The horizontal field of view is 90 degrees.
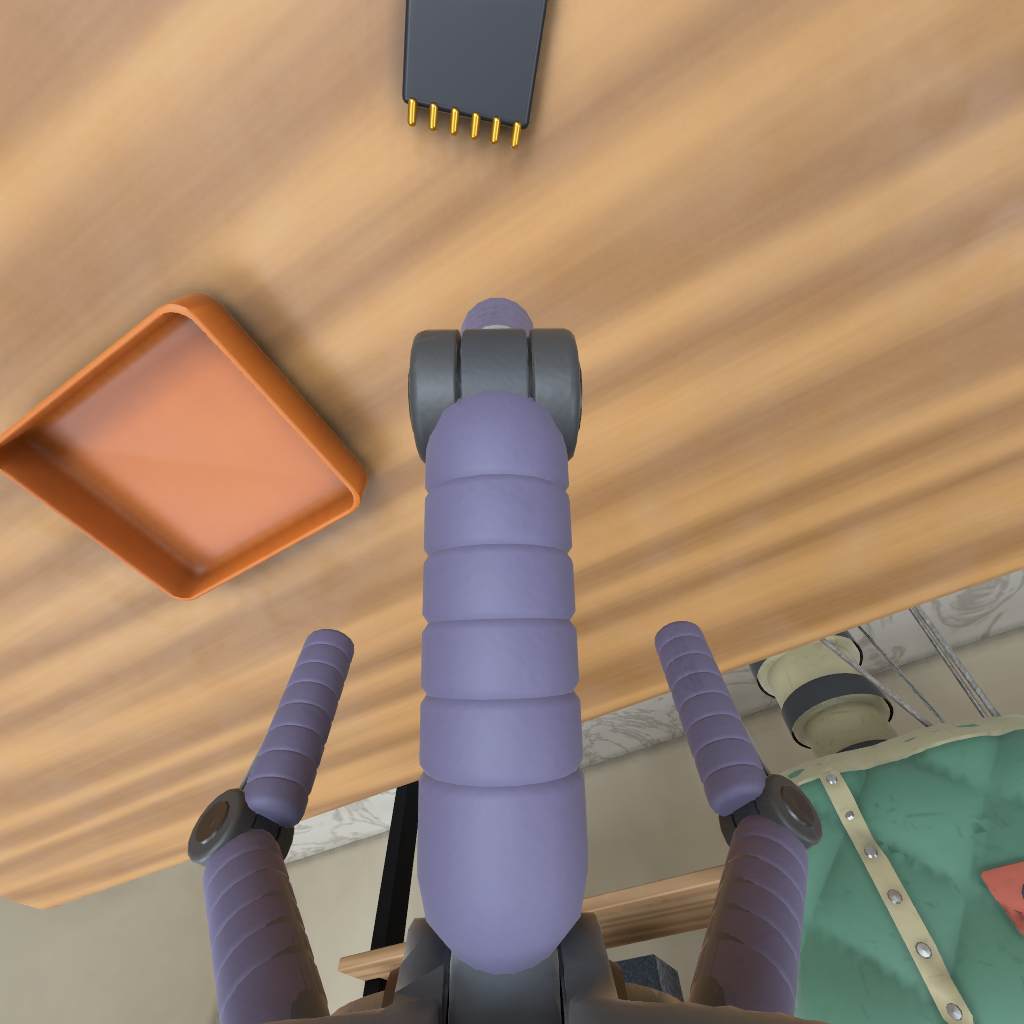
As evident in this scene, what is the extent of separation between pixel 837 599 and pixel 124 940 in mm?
2615

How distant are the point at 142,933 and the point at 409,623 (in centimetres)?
247.7

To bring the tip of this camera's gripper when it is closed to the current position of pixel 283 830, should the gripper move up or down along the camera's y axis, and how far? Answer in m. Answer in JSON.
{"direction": "down", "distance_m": 0.056}

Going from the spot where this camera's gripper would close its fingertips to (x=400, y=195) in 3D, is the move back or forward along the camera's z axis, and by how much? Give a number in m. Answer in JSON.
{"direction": "forward", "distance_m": 0.062}

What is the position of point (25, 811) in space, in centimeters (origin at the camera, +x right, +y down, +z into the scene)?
(-43.3, 26.6, 45.3)

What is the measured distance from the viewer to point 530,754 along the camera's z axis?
38mm

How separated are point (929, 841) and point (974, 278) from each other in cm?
44.5

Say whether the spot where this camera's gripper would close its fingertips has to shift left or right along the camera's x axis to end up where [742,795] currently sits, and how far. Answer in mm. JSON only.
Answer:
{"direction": "right", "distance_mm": 51}

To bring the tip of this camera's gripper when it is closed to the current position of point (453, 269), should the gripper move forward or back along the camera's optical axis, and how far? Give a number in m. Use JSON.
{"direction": "forward", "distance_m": 0.077}

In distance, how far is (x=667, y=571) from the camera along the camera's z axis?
307mm

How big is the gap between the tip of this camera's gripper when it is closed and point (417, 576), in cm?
18.3

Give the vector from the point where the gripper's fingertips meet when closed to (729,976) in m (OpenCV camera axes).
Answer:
(0.035, 0.056, -0.057)

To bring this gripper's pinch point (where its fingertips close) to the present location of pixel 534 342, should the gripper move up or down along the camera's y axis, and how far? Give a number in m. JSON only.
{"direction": "up", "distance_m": 0.028}

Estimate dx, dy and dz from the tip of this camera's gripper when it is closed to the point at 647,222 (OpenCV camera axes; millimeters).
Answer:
(56, -127, 69)

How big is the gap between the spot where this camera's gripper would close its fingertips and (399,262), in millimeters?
144

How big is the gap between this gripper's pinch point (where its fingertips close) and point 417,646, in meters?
0.230

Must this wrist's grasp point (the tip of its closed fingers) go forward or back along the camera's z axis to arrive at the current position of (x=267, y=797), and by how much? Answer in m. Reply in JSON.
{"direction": "back", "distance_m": 0.026}

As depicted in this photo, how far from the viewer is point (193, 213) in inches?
7.73

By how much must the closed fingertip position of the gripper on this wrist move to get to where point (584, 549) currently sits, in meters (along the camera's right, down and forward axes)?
(0.044, 0.009, 0.163)

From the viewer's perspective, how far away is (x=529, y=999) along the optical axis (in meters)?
0.036
